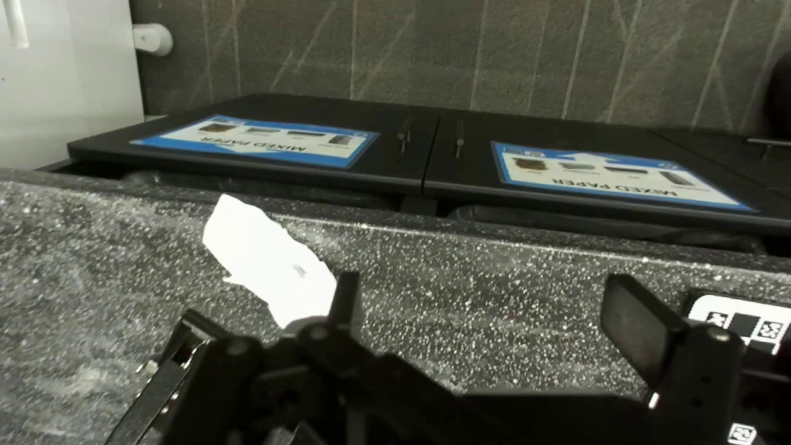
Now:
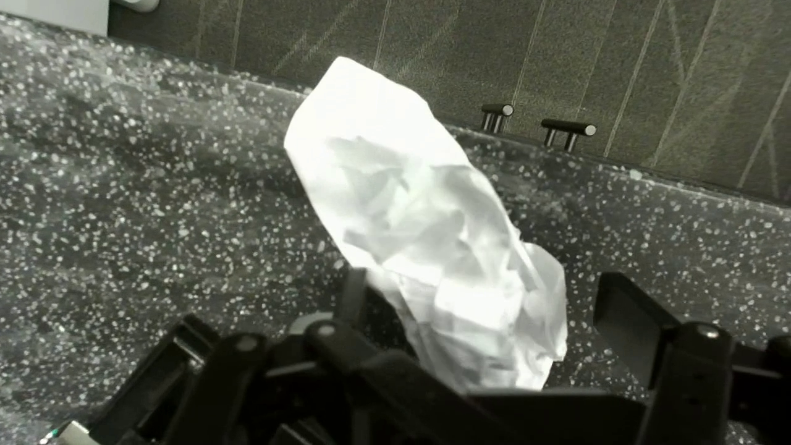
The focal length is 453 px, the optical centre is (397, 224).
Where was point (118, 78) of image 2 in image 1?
[137, 212]
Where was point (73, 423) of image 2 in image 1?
[151, 360]
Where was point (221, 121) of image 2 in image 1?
[183, 224]
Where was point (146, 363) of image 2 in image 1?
[175, 330]
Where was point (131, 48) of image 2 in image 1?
[140, 198]
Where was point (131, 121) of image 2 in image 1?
[147, 228]
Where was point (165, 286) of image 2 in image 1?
[176, 296]
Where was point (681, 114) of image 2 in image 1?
[629, 67]
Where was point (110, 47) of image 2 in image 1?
[132, 199]
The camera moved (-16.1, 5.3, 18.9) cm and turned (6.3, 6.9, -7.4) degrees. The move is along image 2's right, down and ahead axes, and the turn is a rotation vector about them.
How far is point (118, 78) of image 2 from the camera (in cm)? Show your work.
Same point in image 1: (137, 212)
Lens distortion: small
Corrected for the turn = (137, 212) rotated by (-6.3, -6.9, 7.4) degrees = (60, 223)
Shift in y = 223 - 78 = 145 px
Pixels from centre = 223 - 224 = -1 px
Depth = (focal length × move down - pixels from centre × move ahead) / shift = (453 × 5.3 - (-1) × 18.9) / 145 = (2400.9 - (-18.9)) / 145 = 2419.8 / 145 = 16.7 cm
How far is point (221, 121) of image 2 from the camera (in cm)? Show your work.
Same point in image 1: (183, 224)
Lens distortion: small
Corrected for the turn = (183, 224) rotated by (-6.3, -6.9, 7.4) degrees = (110, 242)
Shift in y = 242 - 121 = 121 px
Pixels from centre = 242 - 224 = 18 px
Depth = (focal length × move down - pixels from centre × move ahead) / shift = (453 × 5.3 - 18 × 18.9) / 121 = (2400.9 - 340.2) / 121 = 2060.7 / 121 = 17.0 cm
